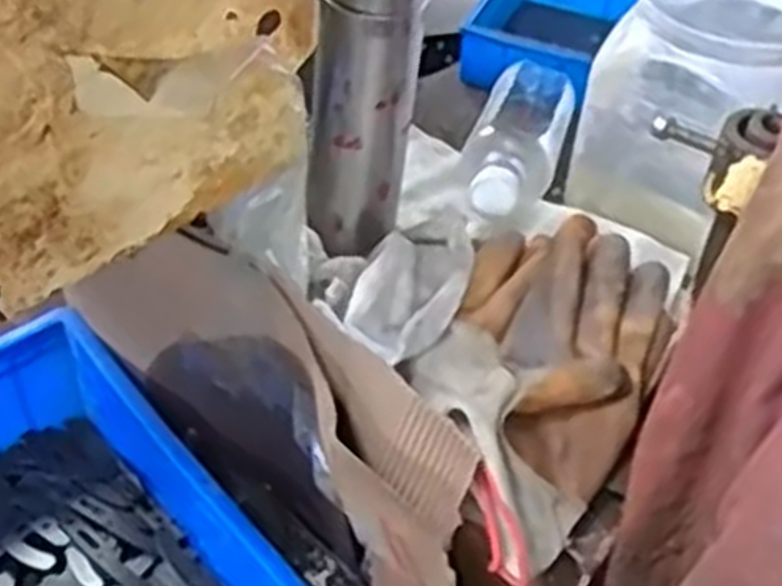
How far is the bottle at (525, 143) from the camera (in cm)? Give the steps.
Endpoints: (542, 65), (487, 223)
True span ~ 12.4 cm
Apparent span = sqrt((542 - 487)**2 + (223 - 65)**2) = 167 px
Focal length ~ 1120 px
Distance from the camera = focal length * true span / apparent span = 1120 * 12.4 / 167 = 83.2 cm
